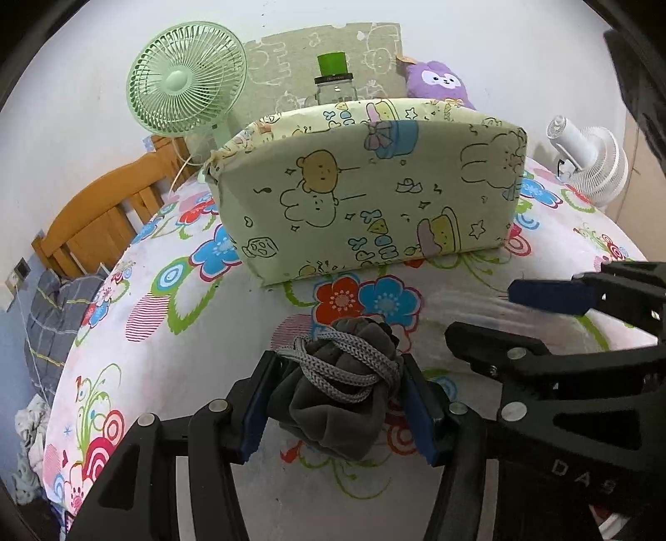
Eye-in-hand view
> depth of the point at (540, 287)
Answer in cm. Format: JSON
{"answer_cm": 10.9}
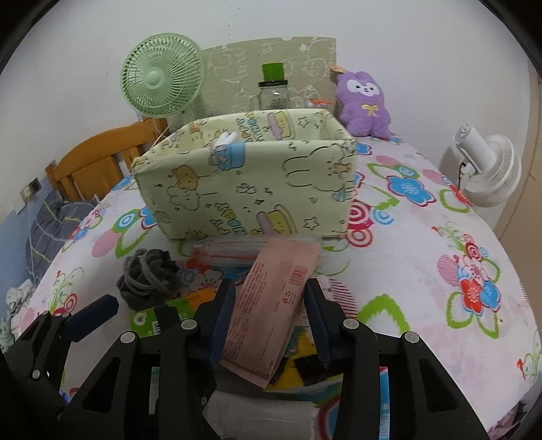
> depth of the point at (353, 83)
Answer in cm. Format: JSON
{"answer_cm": 41.2}
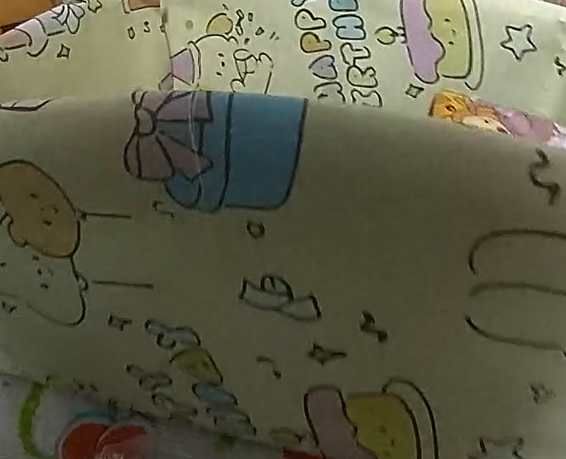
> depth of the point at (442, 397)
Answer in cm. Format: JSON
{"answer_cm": 9.9}
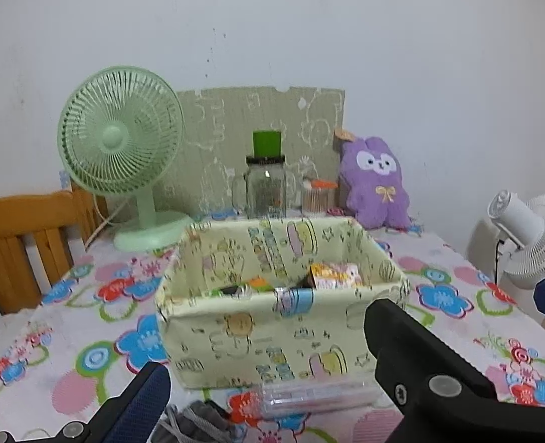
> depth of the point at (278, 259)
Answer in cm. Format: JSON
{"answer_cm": 35.8}
